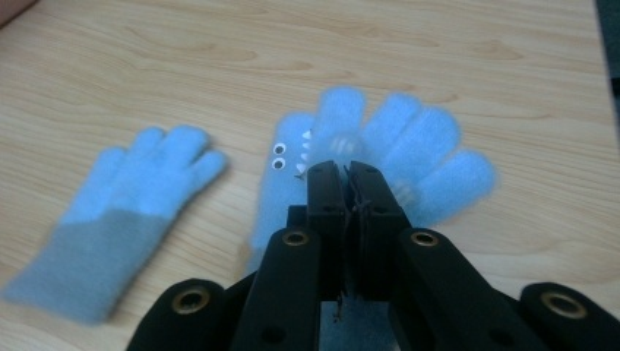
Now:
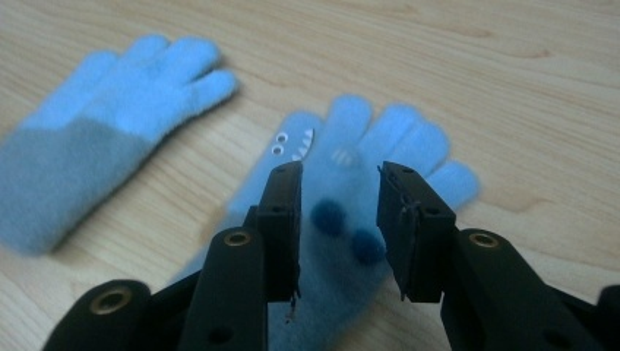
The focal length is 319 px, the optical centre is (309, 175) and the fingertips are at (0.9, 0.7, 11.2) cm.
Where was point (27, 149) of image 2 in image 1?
[73, 242]
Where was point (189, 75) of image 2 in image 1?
[187, 159]
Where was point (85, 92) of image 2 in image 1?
[106, 186]
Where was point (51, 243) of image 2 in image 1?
[108, 312]
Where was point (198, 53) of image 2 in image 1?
[190, 139]
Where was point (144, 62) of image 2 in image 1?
[148, 153]
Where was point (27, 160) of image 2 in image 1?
[76, 250]
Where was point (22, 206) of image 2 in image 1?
[83, 288]
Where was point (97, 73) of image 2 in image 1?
[112, 168]
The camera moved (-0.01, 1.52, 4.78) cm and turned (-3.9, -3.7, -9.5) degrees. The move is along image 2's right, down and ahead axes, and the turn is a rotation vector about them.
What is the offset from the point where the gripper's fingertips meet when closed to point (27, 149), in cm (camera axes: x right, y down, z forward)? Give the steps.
Match in image 1: (73, 242)
Lens distortion: small
Without the rotation = (73, 242) rotated by (3.9, 3.7, 9.5) degrees = (99, 181)
Parallax in x = 99 − 27 = 72 px
Pixels from centre = 99 − 309 = -210 px
Depth = (focal length × move right − pixels from centre × move ahead) ÷ parallax = (319 × (-0.01) − (-210) × 4.78) ÷ 72 = (-3.19 − (-1003.8)) ÷ 72 = 1000.61 ÷ 72 = 13.9 cm
Right of the camera ≈ -12.5 cm
Down from the camera ≈ -1.1 cm
Offset = (right, down, depth) − fingertips = (-12.5, -1.1, 13.9) − (0.9, 0.7, 11.2) = (-13.4, -1.8, 2.7) cm
Would the fingertips close on that exact spot? no
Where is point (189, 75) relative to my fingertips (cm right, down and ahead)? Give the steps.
Match in image 1: (187, 159)
Lens distortion: small
Without the rotation = (187, 159) rotated by (3.9, 3.7, 9.5) degrees = (215, 120)
Parallax in y = 120 − 75 = 45 px
Pixels from centre = 120 − 175 = -55 px
Depth = (focal length × move down − pixels from centre × move ahead) ÷ parallax = (319 × 1.52 − (-55) × 4.78) ÷ 45 = (484.88 − (-262.9)) ÷ 45 = 747.78 ÷ 45 = 16.6 cm
Right of the camera = (x − centre x) × depth ÷ focal length = (189 − 309) × 16.6 ÷ 319 = -6.2 cm
Down from the camera = (y − centre y) × depth ÷ focal length = (75 − 175) × 16.6 ÷ 319 = -5.2 cm
Offset = (right, down, depth) − fingertips = (-6.2, -5.2, 16.6) − (0.9, 0.7, 11.2) = (-7.1, -5.9, 5.4) cm
Would the fingertips close on that exact spot? no
